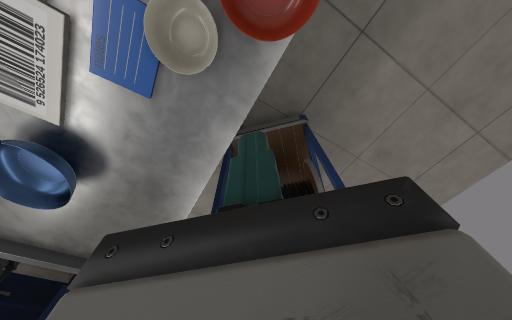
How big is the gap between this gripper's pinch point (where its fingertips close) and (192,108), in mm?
305

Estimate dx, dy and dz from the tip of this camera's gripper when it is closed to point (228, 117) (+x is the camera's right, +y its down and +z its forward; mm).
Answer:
(-59, -80, 269)

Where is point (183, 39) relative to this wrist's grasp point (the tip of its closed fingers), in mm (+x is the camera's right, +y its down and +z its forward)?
(-124, -196, 183)

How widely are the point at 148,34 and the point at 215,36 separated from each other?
101 millimetres

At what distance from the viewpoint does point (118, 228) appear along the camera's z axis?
0.618 metres

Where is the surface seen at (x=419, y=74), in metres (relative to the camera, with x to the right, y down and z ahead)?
(0.996, -0.521, 1.182)

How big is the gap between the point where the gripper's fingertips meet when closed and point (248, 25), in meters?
0.259

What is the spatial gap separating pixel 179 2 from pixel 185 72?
100 millimetres

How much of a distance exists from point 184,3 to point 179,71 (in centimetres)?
9.9

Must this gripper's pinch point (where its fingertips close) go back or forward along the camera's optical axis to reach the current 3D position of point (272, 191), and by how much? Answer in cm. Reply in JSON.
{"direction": "back", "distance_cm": 6.3}

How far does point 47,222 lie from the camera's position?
59.6 cm

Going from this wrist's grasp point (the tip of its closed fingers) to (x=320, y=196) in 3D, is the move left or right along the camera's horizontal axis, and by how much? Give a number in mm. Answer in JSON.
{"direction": "right", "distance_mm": 22}

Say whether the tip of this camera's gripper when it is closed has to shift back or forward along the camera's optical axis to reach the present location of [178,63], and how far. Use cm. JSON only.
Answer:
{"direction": "forward", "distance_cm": 18.7}

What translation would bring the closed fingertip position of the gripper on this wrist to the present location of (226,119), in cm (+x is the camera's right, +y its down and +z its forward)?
(-6.3, -7.6, 27.2)

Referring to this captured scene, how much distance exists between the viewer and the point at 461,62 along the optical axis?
1149mm

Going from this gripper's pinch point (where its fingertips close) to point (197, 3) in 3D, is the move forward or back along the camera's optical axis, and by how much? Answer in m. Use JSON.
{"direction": "forward", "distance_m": 0.138}

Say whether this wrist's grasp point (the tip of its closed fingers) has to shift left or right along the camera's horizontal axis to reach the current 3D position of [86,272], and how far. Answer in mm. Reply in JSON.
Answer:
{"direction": "left", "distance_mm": 53}

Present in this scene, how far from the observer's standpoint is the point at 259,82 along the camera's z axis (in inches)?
15.07

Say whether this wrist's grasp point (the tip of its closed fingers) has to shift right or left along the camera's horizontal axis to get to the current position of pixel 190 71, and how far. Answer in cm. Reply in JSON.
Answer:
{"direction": "left", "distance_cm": 11.0}

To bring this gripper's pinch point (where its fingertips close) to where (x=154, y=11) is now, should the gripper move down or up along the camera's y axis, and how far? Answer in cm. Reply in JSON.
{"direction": "up", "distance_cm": 21.0}
